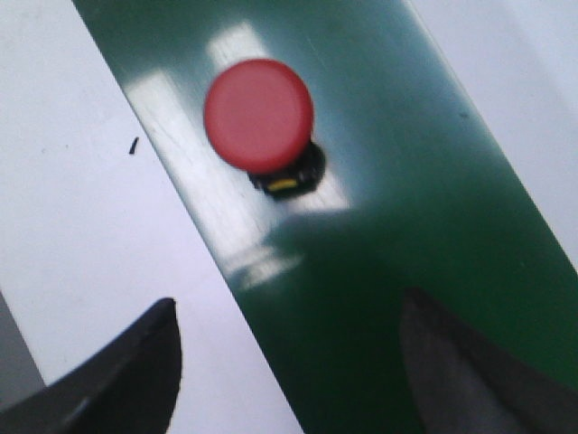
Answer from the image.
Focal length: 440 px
Camera-to-red button range? Roughly is fine. Tell me briefly.

It's roughly 6 inches from the lens.

Determine whether the red button is narrower than 1 inch.

No.

